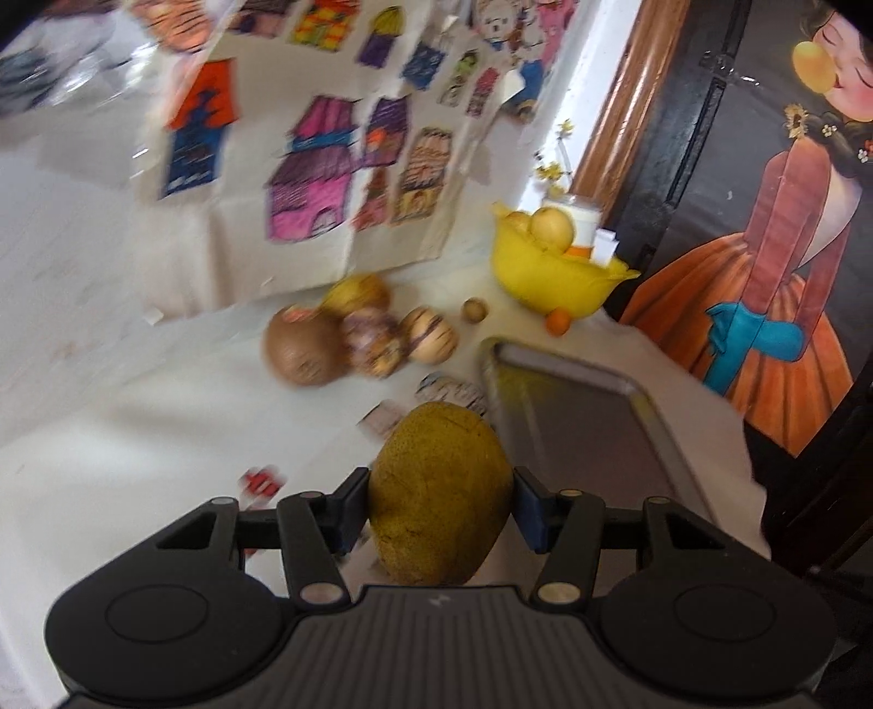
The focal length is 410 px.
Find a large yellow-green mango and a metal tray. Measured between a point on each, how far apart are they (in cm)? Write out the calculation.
Large yellow-green mango: at (441, 491), depth ≈ 11.7 cm
Metal tray: at (590, 431), depth ≈ 34.3 cm
Gap across the image ≈ 13.5 cm
Depth gap = 34.3 - 11.7 = 22.6 cm
Total distance = √(gap across the image² + depth gap²) = √(13.5² + 22.6²) = 26.3 cm
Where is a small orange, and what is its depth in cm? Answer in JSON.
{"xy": [558, 322], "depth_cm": 47.6}
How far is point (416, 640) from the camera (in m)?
0.05
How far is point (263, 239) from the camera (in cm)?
24.8
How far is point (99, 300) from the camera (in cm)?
16.7
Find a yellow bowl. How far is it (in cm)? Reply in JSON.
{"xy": [557, 276], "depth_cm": 46.0}
